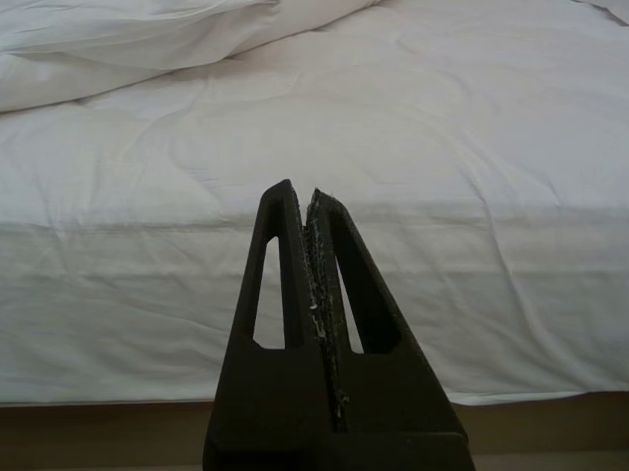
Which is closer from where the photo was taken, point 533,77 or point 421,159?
point 421,159

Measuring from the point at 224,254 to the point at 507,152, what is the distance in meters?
0.264

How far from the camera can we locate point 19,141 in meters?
0.415

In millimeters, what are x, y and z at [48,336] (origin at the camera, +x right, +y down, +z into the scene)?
(-252, 96, 433)

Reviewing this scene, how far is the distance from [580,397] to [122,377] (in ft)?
1.737

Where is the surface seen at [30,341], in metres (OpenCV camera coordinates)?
(-0.271, 0.102, 0.435)

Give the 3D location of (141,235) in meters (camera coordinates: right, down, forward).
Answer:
(-0.145, 0.000, 0.387)

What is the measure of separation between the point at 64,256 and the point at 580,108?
0.516 metres

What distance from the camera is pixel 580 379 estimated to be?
1.712 ft

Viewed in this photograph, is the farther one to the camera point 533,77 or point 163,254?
point 533,77

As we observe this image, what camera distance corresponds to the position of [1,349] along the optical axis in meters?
0.437

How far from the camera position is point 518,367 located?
1.632 ft

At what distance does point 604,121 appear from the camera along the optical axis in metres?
0.495

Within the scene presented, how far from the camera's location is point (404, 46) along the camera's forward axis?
25.99 inches

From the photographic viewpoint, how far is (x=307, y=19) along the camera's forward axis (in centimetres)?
64.8

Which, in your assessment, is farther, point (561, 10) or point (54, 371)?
point (561, 10)

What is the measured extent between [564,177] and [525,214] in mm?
53

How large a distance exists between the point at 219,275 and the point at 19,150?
215 millimetres

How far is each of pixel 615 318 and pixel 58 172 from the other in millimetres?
530

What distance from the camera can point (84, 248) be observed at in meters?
0.387

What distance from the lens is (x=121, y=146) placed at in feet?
1.397

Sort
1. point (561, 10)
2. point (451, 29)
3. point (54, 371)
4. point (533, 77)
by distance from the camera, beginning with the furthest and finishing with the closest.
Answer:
point (561, 10) → point (451, 29) → point (533, 77) → point (54, 371)

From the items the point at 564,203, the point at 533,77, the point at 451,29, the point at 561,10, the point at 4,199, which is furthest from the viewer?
the point at 561,10
